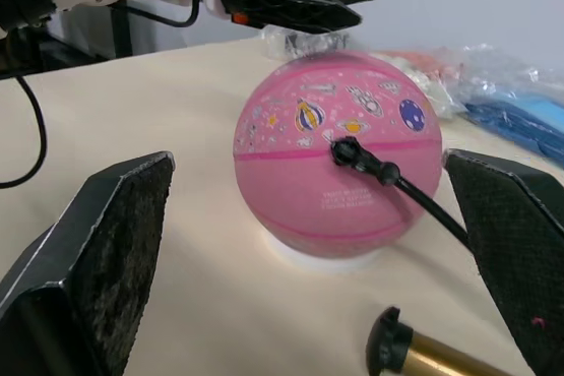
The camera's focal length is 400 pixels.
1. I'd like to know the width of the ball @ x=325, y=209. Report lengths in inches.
About 6.2 in.
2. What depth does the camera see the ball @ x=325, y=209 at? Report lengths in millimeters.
Roughly 275 mm from the viewpoint.
